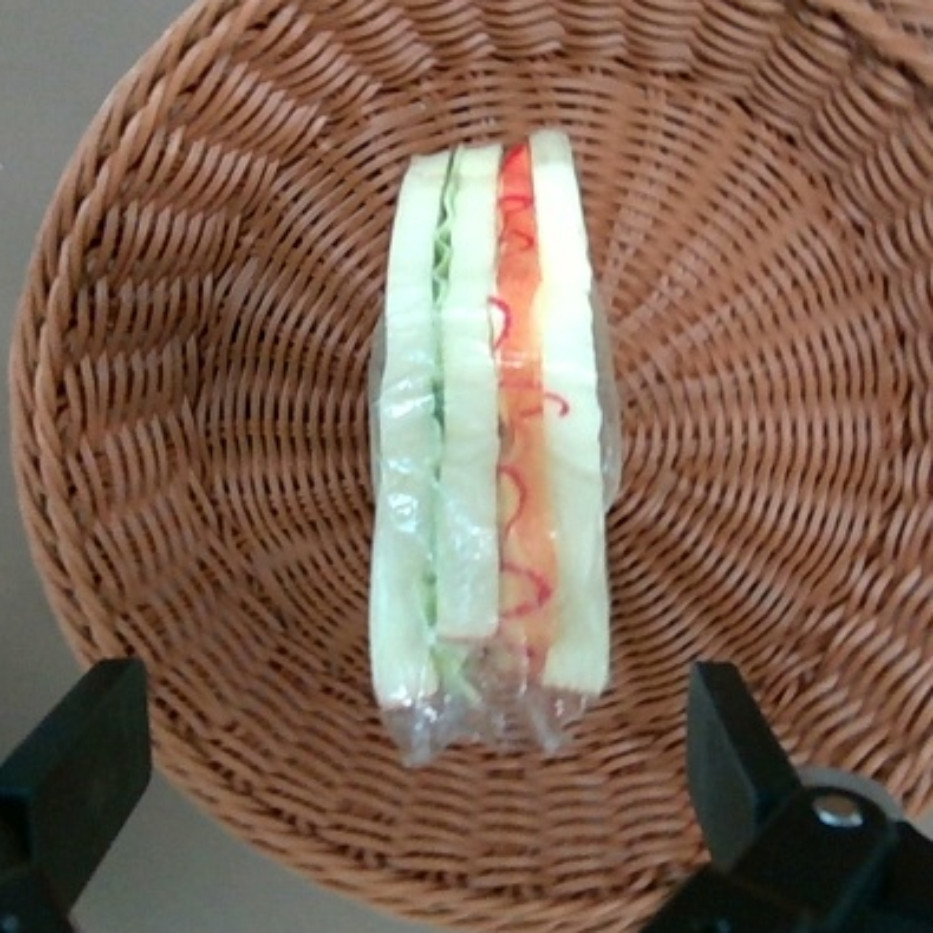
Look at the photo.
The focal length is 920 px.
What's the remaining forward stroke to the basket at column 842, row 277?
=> 11.9 centimeters.
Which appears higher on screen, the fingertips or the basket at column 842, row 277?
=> The basket at column 842, row 277.
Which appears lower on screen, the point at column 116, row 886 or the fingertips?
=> The point at column 116, row 886.
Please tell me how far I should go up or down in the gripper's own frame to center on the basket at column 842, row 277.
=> Up: 6.5 centimeters.
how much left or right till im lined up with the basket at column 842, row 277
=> Right: 11.6 centimeters.
